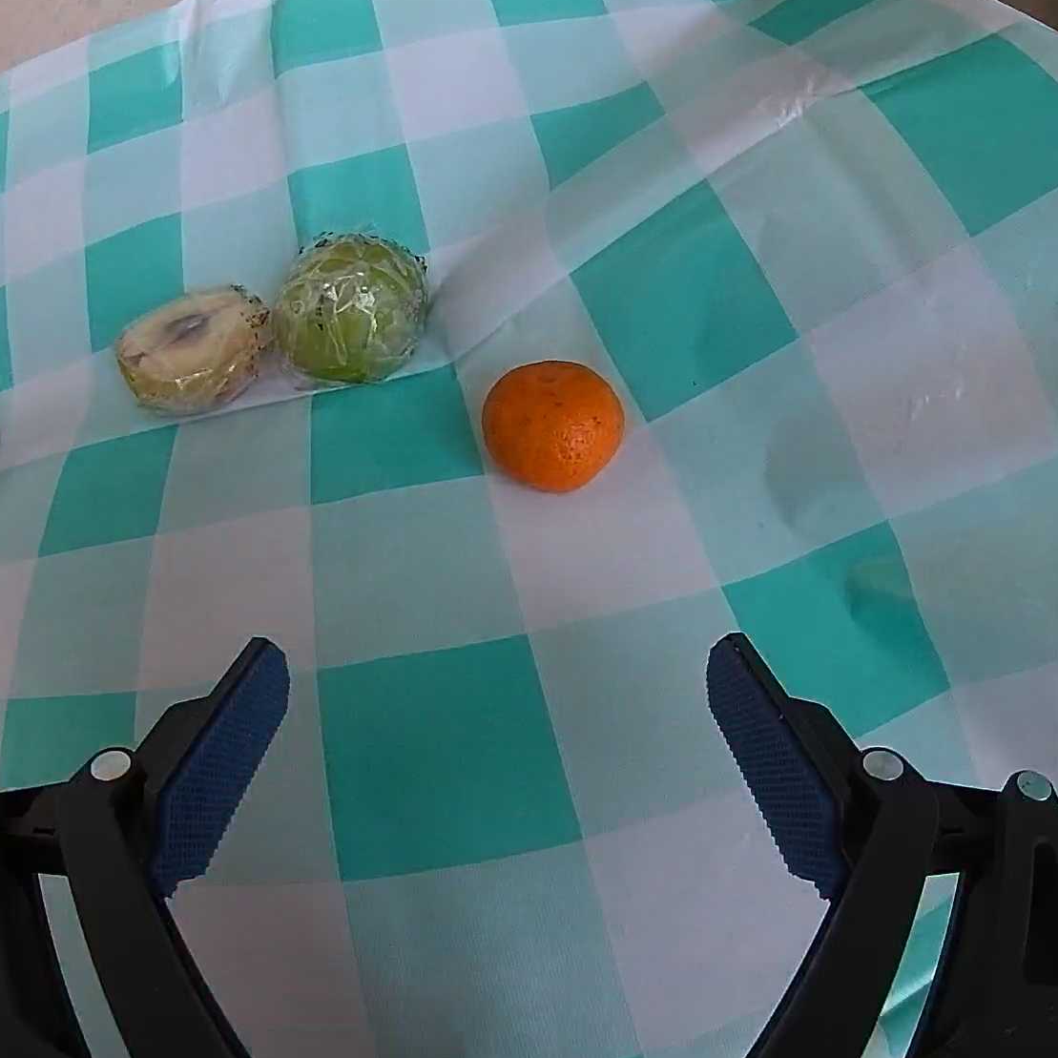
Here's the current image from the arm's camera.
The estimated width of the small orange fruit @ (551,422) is 40mm.
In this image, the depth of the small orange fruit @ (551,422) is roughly 162mm.
